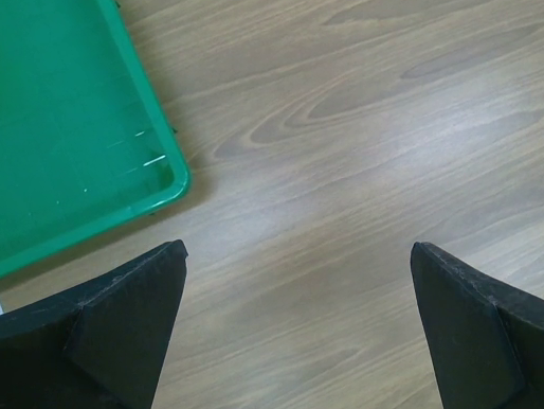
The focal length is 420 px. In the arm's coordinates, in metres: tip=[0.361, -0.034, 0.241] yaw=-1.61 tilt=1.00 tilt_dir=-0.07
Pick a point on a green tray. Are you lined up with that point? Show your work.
Green tray: at (76, 156)
Spot straight below the gripper: (296, 250)
Error right in the picture ≈ -0.195 m
Error up in the picture ≈ 0.083 m
Picture right, in the arm's axes = (cos(yaw), sin(yaw)) = (cos(-1.61), sin(-1.61)) = (-0.039, -0.999)
Picture up, in the arm's axes = (-sin(yaw), cos(yaw)) = (0.999, -0.039)
Move = error right * picture right + error up * picture up = -0.195 * (-0.039, -0.999) + 0.083 * (0.999, -0.039) = (0.091, 0.192) m
New position = tip + move = (0.361, -0.034) + (0.091, 0.192) = (0.452, 0.158) m
Distance to move = sqrt(0.091^2 + 0.192^2) = 0.212 m
Lined up (within 0.02 m)? 0.212 >= 0.02, so no
